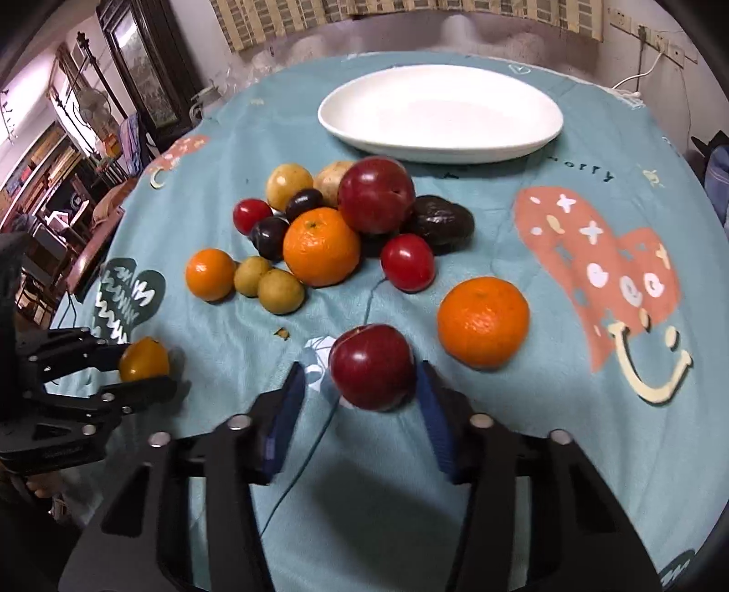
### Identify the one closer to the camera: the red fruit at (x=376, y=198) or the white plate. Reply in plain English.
That's the red fruit.

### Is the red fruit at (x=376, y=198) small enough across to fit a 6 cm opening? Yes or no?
yes

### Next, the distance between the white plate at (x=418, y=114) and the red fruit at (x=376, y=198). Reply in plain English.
About 20.3 cm, straight-line.

